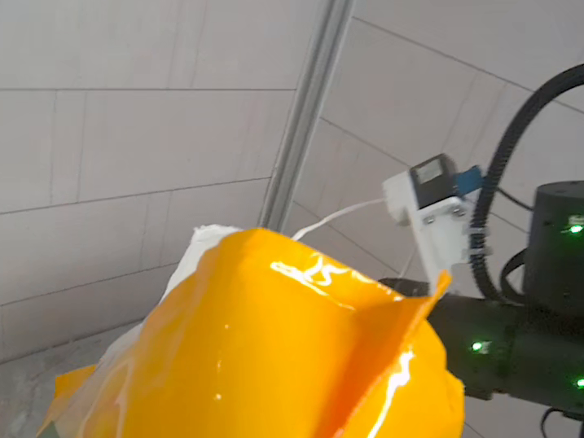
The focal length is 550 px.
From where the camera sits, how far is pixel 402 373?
0.321ft

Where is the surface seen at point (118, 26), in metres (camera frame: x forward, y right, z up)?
(0.632, -0.198, 0.194)

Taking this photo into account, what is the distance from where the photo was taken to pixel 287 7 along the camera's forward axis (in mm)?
819

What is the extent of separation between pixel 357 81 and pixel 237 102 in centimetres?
19.4

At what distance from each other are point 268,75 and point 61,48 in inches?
12.92

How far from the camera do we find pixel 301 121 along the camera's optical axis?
933mm

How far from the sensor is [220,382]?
90 millimetres

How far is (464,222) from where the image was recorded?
42.8 cm

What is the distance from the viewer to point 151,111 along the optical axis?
2.332 ft

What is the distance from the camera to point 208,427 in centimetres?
8.6

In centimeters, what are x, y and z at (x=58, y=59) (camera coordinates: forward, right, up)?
(59.2, -25.3, 15.5)

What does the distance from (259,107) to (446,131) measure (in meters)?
0.27

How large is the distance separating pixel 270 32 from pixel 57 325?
1.590ft

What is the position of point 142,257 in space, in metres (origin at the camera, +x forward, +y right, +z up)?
(0.804, -0.230, -0.057)

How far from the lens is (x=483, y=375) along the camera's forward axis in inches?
14.72

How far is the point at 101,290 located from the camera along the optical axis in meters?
0.77

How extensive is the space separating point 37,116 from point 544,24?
1.894 feet

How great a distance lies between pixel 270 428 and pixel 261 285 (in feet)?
0.09
